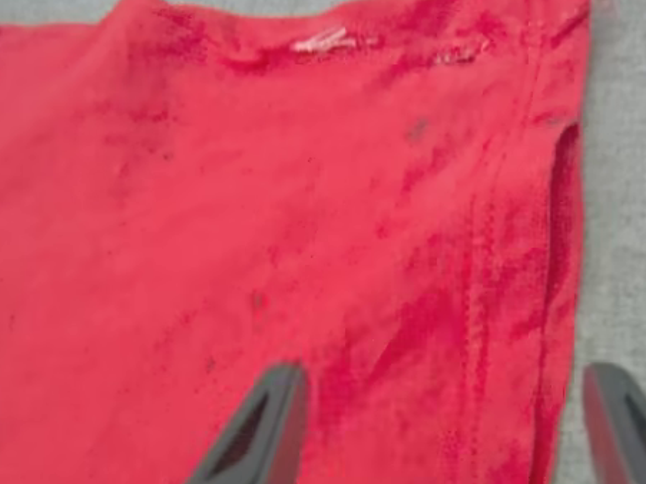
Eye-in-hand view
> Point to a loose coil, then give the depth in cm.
Can't see any loose coil.
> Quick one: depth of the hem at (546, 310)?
14.7 cm.
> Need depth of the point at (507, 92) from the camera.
18.7 cm.
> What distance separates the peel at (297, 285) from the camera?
Not in view.
